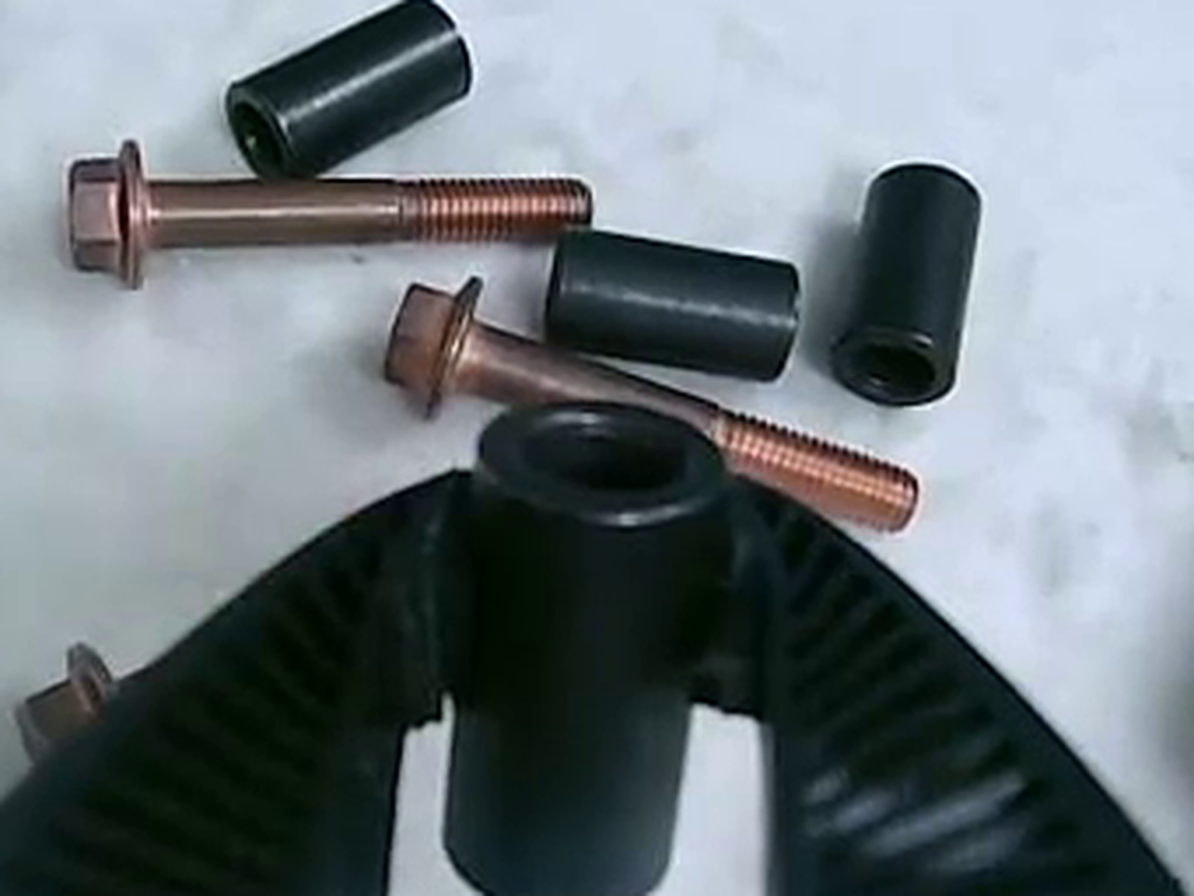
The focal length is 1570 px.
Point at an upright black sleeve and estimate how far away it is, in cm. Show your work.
Location: (586, 677)
Endpoints: (470, 647), (700, 675)
Apparent size = √((700 - 470)² + (675 - 647)²) = 232 px
Actual size ≈ 1.9 cm
Distance = focal length × actual size / apparent size = 1570 × 1.9 / 232 = 12.9 cm
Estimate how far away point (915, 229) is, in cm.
22.8
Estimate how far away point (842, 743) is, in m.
0.10
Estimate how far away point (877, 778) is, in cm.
9.4
